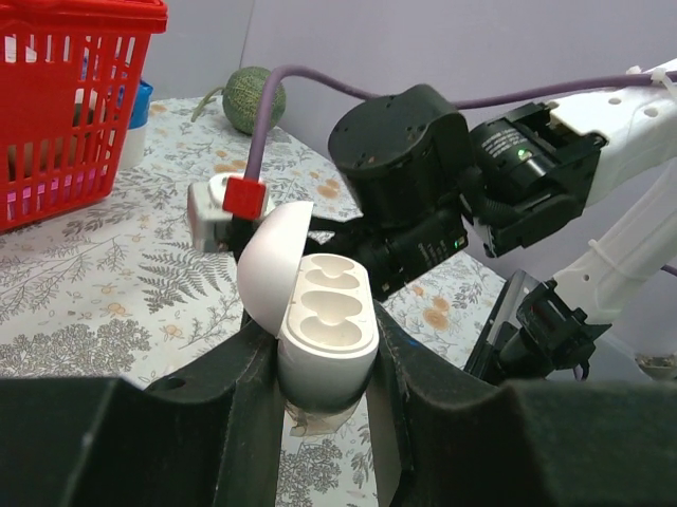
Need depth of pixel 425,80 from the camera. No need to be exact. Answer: Maybe 0.75 m.
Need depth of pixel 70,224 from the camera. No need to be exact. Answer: Maybe 0.47 m.
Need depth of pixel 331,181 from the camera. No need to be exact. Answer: Maybe 0.79 m.
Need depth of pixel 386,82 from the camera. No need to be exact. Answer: Maybe 0.78 m.
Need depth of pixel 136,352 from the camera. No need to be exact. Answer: Maybe 0.38 m.
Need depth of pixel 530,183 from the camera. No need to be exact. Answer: Maybe 0.24 m.
